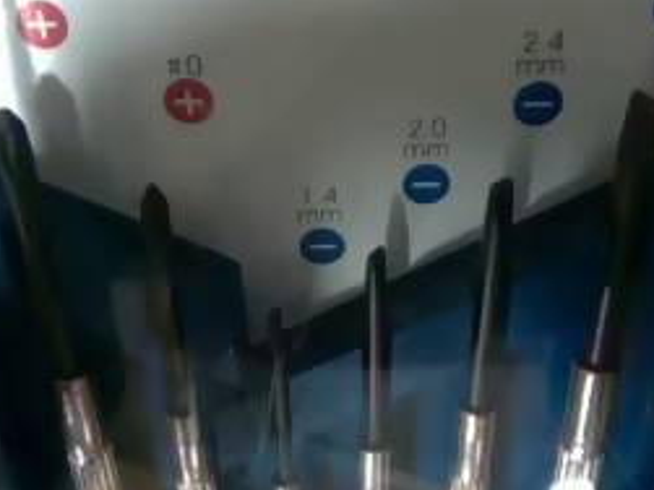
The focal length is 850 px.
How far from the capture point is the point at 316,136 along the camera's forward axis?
0.07m

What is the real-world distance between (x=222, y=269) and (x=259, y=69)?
0.02 meters

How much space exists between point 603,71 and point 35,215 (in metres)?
0.05

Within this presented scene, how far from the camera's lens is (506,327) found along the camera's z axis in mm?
79

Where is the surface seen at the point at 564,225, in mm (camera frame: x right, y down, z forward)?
(21, -2, 74)

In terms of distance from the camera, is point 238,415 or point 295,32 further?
point 238,415

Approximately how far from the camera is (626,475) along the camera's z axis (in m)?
0.09

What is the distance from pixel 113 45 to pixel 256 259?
22 millimetres

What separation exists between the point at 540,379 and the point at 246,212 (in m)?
0.03

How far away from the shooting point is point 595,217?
0.07 metres

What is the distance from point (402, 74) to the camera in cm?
6.6

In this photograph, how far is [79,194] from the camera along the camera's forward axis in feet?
0.23

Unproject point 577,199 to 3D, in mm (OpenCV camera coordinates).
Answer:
(22, -4, 73)

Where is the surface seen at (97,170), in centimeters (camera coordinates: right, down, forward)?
(-1.9, -0.6, 7.0)

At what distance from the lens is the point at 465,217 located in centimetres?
7.4

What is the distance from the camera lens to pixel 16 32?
63mm

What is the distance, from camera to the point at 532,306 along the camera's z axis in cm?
7.8

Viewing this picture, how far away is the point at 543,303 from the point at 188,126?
3.6 centimetres

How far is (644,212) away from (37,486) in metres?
0.06
